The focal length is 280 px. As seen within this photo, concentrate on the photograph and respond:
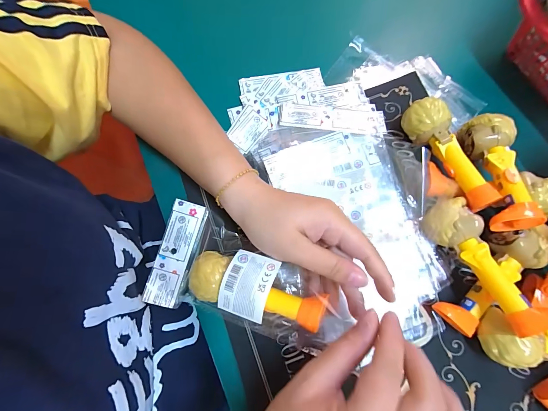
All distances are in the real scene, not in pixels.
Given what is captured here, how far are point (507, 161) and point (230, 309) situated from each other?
0.289 metres

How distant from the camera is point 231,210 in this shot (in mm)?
236

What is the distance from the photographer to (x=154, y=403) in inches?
10.00

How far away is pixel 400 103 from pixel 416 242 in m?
0.163

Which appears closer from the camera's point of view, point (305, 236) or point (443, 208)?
point (305, 236)

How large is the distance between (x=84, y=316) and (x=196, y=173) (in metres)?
0.140

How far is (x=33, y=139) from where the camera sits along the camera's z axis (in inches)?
9.08

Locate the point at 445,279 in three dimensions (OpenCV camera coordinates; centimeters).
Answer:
(16.7, 7.2, 27.4)

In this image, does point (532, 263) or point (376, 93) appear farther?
point (376, 93)

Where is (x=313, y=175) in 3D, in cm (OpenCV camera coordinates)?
(4.2, -3.1, 29.5)

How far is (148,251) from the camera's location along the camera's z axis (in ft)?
1.073

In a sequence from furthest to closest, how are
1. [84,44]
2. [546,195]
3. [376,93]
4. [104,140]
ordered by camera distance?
[104,140] → [376,93] → [546,195] → [84,44]

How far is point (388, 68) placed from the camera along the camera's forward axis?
34.3cm

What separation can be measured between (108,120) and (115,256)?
1.152 feet

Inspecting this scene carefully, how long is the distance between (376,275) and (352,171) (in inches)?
4.77

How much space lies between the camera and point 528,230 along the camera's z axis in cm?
24.9

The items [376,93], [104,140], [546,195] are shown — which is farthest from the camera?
[104,140]

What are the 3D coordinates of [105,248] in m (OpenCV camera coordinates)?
(-0.131, 0.033, 0.218)

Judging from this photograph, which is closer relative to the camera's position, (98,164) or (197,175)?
(197,175)

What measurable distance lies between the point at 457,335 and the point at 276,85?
0.319 m

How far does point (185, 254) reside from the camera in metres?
0.267

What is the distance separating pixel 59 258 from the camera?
19.1 centimetres

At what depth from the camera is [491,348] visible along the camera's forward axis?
0.240m
